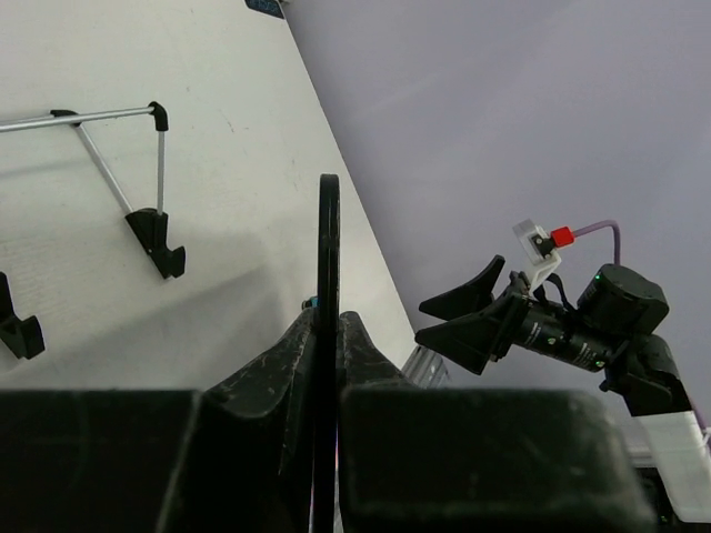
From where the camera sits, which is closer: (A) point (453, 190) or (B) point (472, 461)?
(B) point (472, 461)

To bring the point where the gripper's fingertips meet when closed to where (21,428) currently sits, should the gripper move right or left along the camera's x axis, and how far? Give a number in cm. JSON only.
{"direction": "left", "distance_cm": 1.9}

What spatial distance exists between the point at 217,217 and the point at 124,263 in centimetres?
13.7

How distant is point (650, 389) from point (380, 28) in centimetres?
68.7

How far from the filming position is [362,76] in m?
0.806

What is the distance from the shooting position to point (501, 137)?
0.736 meters

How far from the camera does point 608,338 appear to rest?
46.2cm

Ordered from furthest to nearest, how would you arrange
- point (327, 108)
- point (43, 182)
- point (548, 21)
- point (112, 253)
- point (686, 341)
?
1. point (327, 108)
2. point (686, 341)
3. point (548, 21)
4. point (112, 253)
5. point (43, 182)

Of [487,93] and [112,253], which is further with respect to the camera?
[487,93]

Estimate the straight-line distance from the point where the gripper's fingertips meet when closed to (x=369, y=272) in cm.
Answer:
64.6

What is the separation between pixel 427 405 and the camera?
3.4 centimetres

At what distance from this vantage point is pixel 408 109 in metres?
0.789

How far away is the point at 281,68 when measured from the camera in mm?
727

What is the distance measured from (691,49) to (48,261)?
81.5 cm

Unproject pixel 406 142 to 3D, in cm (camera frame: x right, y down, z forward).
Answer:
(10.9, -23.8, 80.9)

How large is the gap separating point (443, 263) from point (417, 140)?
239mm

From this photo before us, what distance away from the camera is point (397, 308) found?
850 millimetres

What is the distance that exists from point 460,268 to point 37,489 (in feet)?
2.768

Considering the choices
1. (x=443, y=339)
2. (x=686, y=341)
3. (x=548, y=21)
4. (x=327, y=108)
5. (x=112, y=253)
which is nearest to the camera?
(x=112, y=253)

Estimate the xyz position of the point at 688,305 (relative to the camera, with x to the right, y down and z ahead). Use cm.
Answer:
(54.7, 5.7, 69.1)

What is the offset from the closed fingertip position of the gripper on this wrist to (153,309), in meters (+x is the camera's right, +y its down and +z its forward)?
(-0.180, 0.020, 0.267)

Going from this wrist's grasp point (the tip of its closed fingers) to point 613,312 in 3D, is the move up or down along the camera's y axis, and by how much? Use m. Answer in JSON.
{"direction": "down", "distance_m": 0.026}

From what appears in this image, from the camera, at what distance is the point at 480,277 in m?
0.544

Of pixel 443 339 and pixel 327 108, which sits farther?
pixel 327 108

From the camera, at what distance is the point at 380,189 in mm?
858

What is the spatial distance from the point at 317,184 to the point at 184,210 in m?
0.288

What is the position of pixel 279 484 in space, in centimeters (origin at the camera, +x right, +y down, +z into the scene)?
(-1.0, 3.1, 6.2)
